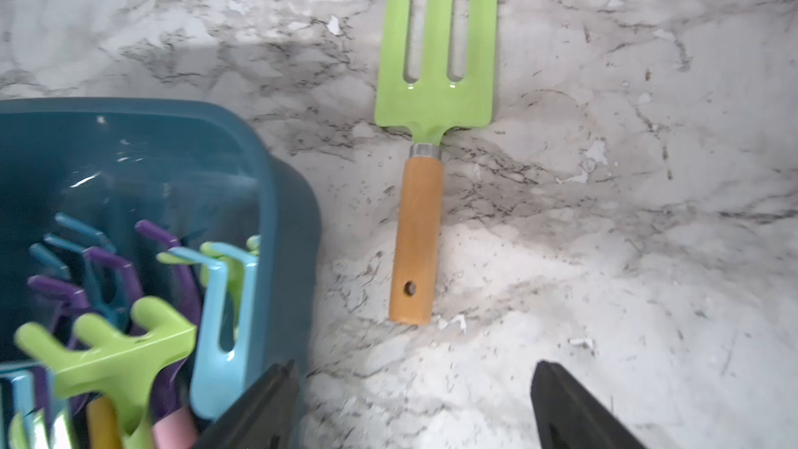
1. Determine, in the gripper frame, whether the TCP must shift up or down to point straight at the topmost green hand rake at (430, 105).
up
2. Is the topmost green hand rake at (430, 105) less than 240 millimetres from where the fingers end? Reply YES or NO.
YES
